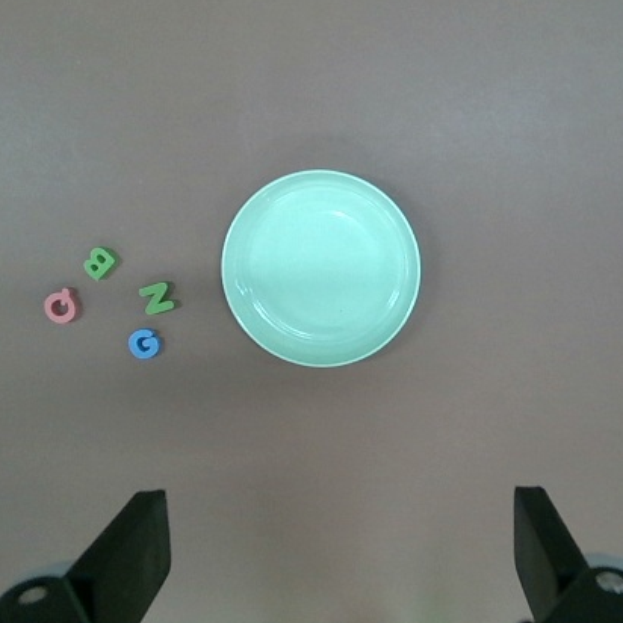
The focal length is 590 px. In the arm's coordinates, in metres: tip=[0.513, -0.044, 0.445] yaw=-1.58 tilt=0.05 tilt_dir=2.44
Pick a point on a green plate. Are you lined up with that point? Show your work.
Green plate: pixel (321, 256)
Where the gripper would land: (377, 277)
Offset right in the picture ≈ -0.057 m
Offset up in the picture ≈ 0.023 m
Picture right, in the arm's axes = (cos(yaw), sin(yaw)) = (cos(-1.58), sin(-1.58)) = (-0.009, -1.000)
Picture up, in the arm's axes = (-sin(yaw), cos(yaw)) = (1.000, -0.009)
Move = offset right × picture right + offset up × picture up = -0.057 × (-0.009, -1.000) + 0.023 × (1.000, -0.009) = (0.024, 0.057) m
Target = tip + move = (0.513, -0.044) + (0.024, 0.057) = (0.537, 0.013) m
Distance to move = √(0.024² + 0.057²) = 0.062 m
Lined up (within 0.02 m)? 0.062 ≥ 0.02, so no
